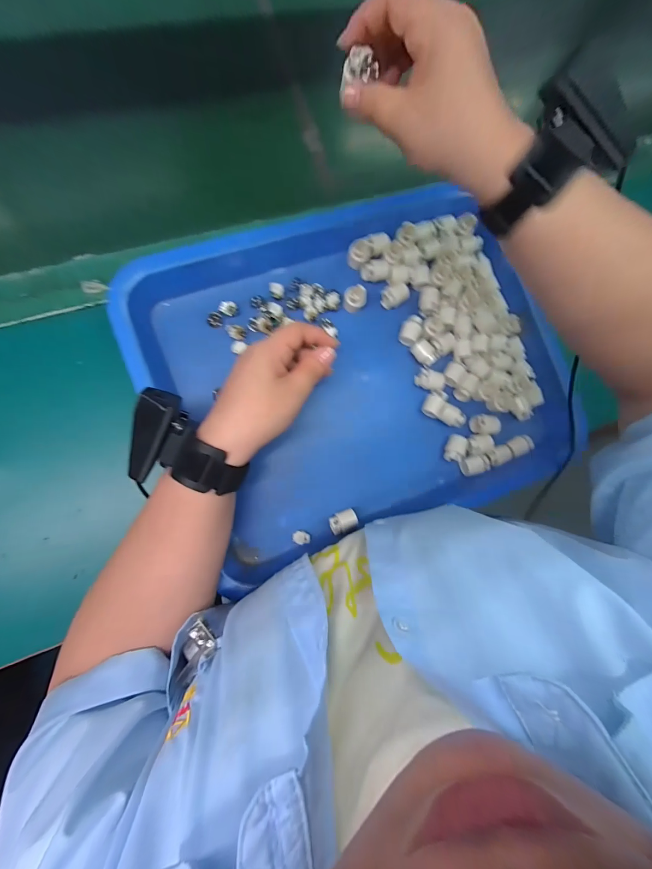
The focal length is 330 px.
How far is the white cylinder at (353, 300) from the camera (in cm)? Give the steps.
Edge pixels: (355, 285), (355, 312)
True span ~ 3.0 cm
Span in the image = 312 - 285 = 27 px
Distance = focal length * true span / span in the image = 330 * 3.0 / 27 = 36.7 cm
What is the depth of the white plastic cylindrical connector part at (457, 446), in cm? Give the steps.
Edge pixels: (455, 433), (455, 462)
True span ~ 3.2 cm
Span in the image = 462 - 433 = 29 px
Distance = focal length * true span / span in the image = 330 * 3.2 / 29 = 36.4 cm
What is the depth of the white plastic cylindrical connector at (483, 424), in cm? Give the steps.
Edge pixels: (468, 423), (501, 425)
True span ~ 3.8 cm
Span in the image = sqrt((501 - 468)**2 + (425 - 423)**2) = 33 px
Distance = focal length * true span / span in the image = 330 * 3.8 / 33 = 38.0 cm
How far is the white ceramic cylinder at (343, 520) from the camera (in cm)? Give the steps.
Edge pixels: (329, 528), (357, 516)
True span ~ 3.1 cm
Span in the image = sqrt((357 - 329)**2 + (528 - 516)**2) = 30 px
Distance = focal length * true span / span in the image = 330 * 3.1 / 30 = 34.1 cm
